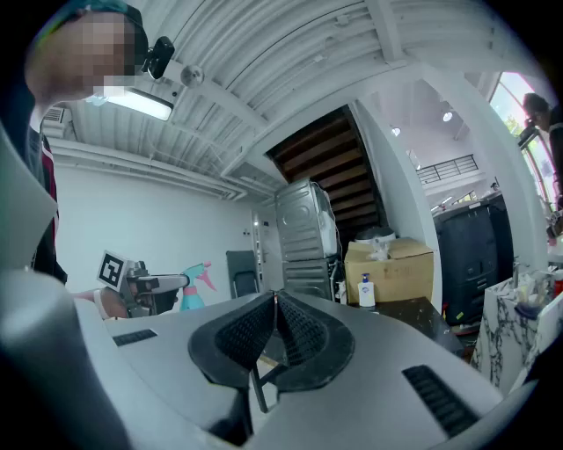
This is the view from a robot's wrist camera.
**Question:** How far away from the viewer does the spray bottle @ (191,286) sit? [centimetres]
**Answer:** The spray bottle @ (191,286) sits about 24.5 centimetres away.

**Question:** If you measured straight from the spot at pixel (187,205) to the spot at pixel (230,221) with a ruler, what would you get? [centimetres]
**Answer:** It's about 90.7 centimetres.

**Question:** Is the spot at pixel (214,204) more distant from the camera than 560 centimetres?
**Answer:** No.

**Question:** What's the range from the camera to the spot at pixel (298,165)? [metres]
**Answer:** The camera is 1.989 metres from the spot at pixel (298,165).

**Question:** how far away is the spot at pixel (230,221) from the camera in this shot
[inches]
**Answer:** Close to 105.8 inches.

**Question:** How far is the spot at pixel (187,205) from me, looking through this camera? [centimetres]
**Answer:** Roughly 206.4 centimetres.

